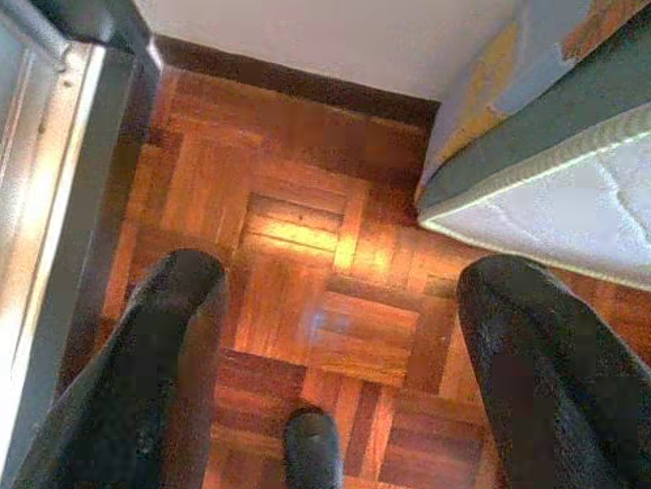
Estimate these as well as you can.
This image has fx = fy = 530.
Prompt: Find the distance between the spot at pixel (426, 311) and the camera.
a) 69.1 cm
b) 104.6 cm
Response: a

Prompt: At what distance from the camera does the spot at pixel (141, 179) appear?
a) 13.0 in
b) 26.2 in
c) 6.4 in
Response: b

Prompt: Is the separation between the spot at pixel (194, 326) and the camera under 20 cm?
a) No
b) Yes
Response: b

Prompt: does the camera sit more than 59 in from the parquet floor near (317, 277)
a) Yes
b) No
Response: b

